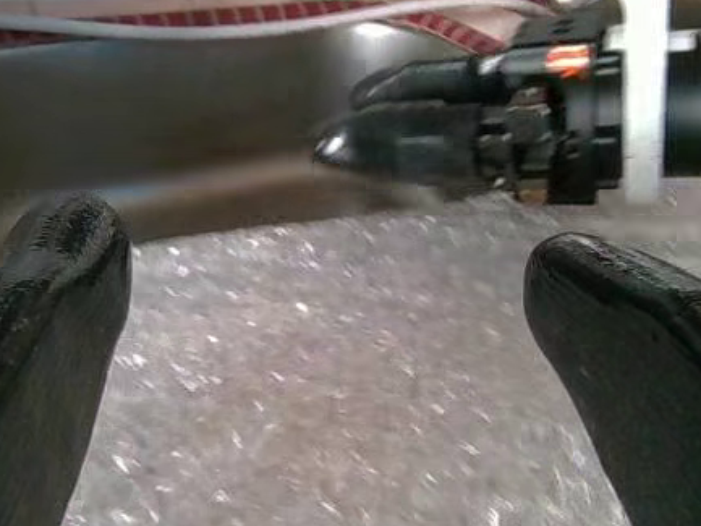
**Question:** Going by depth from the camera, is the point at (34, 429) the nearer one relative to the point at (677, 272)? True or false?
**Answer:** True.

**Question:** What's the length of the vector from the point at (480, 33) to the point at (34, 429) in inches? Digits only.
**Answer:** 19.9

**Question:** quick q: the point at (44, 436) farther from cam than the point at (480, 33)? True or false?
**Answer:** False.

**Question:** Estimate the distance from the camera to the point at (293, 285). Report lengths in inches. Digits only.
**Answer:** 7.3

**Question:** Given 1.8in, is the point at (75, 284) nearer the camera than that? True or false?
**Answer:** False.

